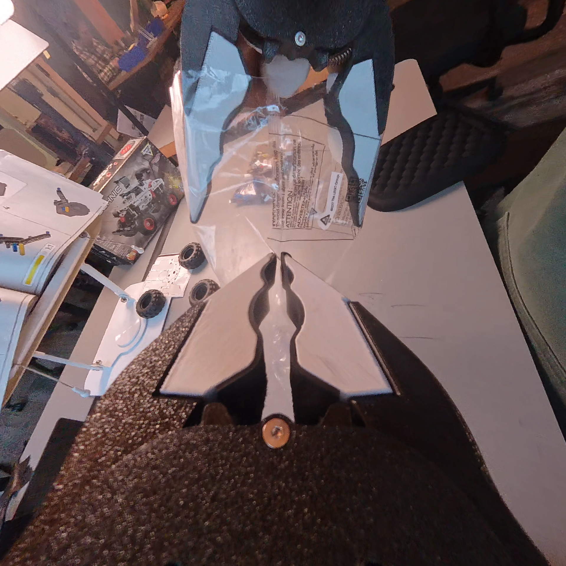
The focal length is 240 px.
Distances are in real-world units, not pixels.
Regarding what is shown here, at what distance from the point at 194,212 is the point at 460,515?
175 mm

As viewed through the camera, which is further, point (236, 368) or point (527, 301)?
point (527, 301)

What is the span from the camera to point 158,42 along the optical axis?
2.44m

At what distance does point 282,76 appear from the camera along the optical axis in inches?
5.94

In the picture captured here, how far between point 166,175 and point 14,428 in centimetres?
232.4

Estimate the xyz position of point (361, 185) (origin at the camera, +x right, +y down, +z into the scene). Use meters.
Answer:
(0.056, -0.070, 0.170)

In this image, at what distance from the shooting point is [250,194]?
6.18 inches

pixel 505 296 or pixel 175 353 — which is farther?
pixel 505 296

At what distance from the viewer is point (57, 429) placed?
0.43 metres

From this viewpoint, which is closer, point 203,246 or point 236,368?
point 236,368

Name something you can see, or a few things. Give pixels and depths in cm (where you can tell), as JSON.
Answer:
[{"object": "toy truck box", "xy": [138, 199], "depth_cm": 55.3}, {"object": "clear plastic bag", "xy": [294, 189]}, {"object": "open instruction booklet", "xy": [36, 220], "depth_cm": 32.5}, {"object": "white stand", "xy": [122, 337], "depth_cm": 45.0}, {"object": "grey table", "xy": [413, 306], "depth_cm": 26.9}]

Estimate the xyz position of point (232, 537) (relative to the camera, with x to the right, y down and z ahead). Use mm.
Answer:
(-8, 42, 39)

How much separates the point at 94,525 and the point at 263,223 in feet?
0.48

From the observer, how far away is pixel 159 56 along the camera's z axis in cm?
273.3

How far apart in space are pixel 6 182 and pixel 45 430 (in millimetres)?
433

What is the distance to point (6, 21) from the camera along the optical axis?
0.45 meters

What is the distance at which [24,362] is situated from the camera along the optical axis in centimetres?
29.0

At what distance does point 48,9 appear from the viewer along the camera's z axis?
2481mm
